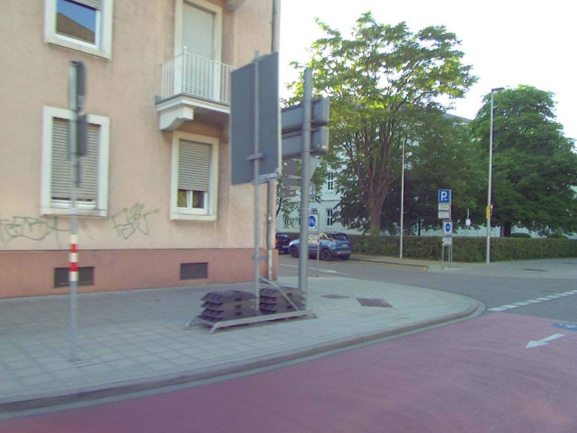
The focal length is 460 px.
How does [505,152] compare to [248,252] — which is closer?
[248,252]

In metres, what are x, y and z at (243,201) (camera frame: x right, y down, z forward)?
(-1.27, -0.39, 12.70)

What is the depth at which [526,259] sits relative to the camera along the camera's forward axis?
27106 millimetres

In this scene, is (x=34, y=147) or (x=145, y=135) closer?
(x=34, y=147)

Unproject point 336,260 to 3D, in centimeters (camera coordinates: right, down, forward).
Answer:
(252, 229, 2488)

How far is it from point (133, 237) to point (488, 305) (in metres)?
8.00

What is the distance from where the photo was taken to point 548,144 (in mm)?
37186

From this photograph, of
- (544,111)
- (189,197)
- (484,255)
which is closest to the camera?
(189,197)

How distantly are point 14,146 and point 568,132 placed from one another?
1654 inches

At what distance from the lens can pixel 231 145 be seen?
815 centimetres

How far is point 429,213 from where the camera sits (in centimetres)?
3338

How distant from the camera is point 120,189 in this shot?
10131 millimetres

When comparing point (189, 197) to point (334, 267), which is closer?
point (189, 197)

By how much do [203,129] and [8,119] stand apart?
4.63 meters

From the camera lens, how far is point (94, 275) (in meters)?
9.57

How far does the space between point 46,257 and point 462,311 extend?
825cm

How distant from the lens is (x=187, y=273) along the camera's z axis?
11341mm

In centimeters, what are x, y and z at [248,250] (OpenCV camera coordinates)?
(-114, 92, 1270)

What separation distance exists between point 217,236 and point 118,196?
296cm

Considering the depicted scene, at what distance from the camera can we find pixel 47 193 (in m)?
8.97

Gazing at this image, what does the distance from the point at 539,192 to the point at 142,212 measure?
33.8m

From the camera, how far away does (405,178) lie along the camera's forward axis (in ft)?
106

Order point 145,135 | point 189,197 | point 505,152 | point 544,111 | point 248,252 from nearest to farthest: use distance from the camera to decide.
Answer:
1. point 145,135
2. point 189,197
3. point 248,252
4. point 505,152
5. point 544,111
